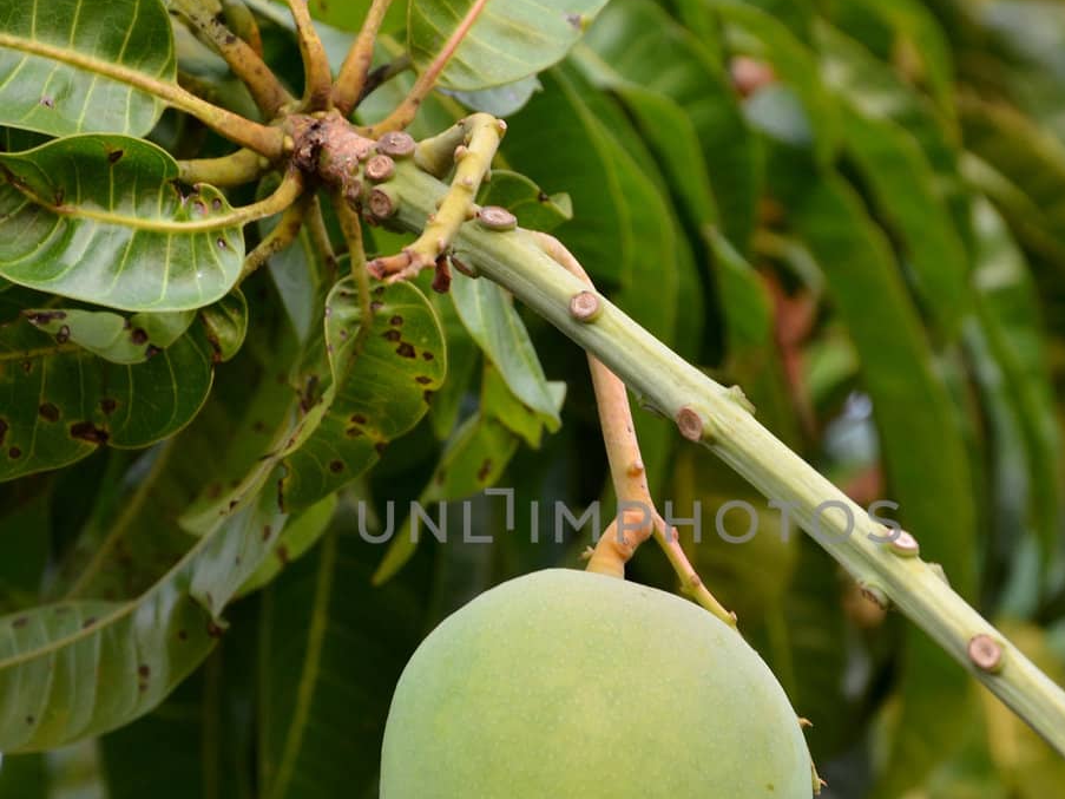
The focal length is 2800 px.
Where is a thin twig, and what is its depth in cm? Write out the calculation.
Location: (630, 475)
Edges: (550, 237), (731, 626)
Apparent size = sqrt((731 - 550)^2 + (626 - 237)^2) = 429 px
Real size ≈ 8.1 cm
Distance from the camera = focal length * real size / apparent size = 2800 * 8.1 / 429 = 52.9 cm
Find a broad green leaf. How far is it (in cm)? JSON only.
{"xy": [308, 735], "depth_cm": 70.3}
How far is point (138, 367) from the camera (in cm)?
55.1
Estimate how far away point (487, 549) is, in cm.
73.4
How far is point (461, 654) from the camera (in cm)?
51.9
